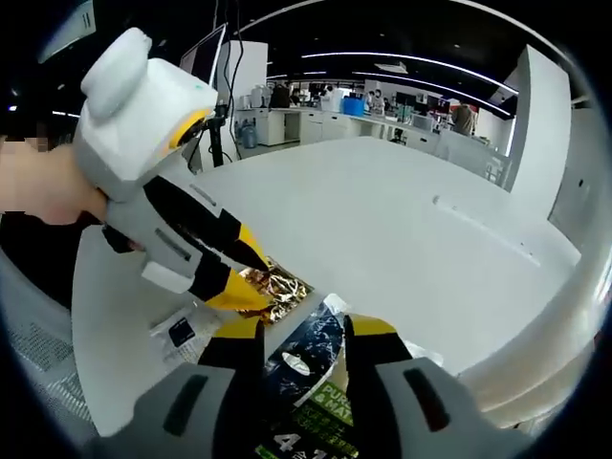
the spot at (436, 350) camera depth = 117 millimetres.
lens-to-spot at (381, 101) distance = 3996 millimetres.
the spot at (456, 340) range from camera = 120 millimetres.
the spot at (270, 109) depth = 2950 millimetres.
